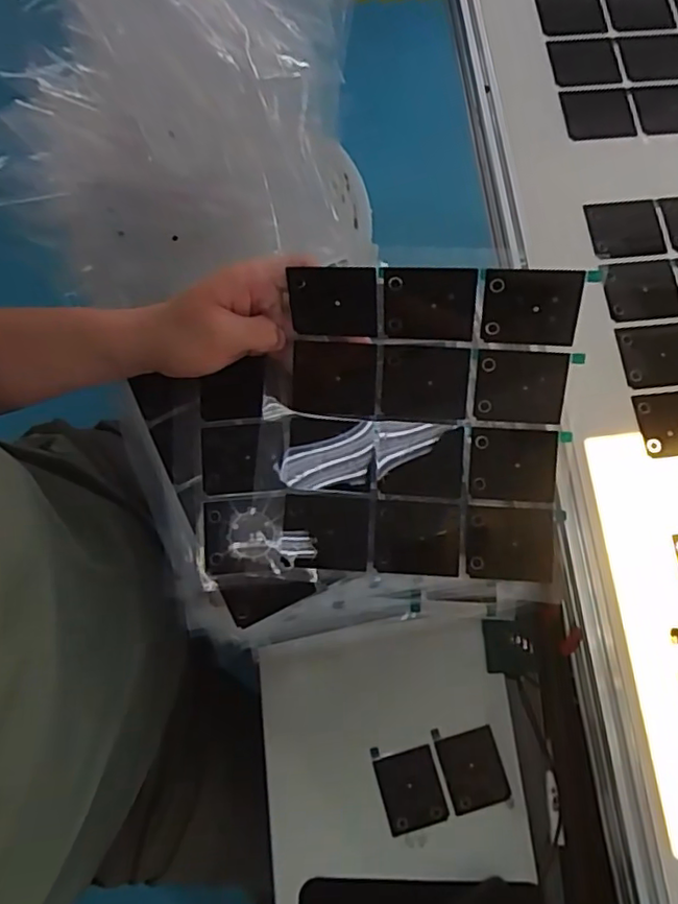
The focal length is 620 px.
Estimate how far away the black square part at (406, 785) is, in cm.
56.1
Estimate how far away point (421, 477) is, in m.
0.398
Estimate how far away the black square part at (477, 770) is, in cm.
56.9
